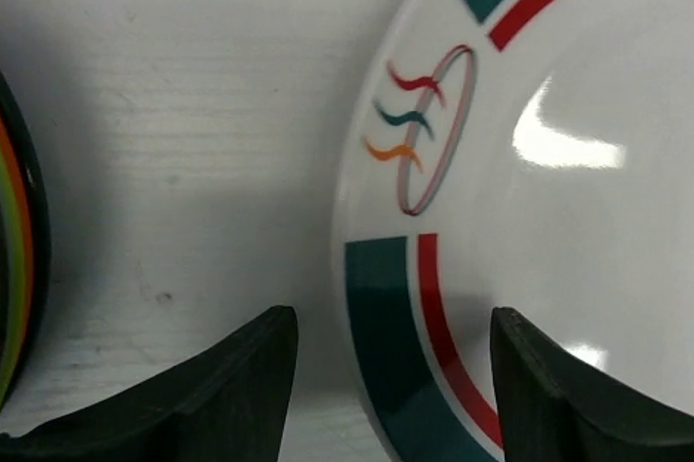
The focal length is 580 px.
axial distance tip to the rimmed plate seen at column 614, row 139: 4.2 cm
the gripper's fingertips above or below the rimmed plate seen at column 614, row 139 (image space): below
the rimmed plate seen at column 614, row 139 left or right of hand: right
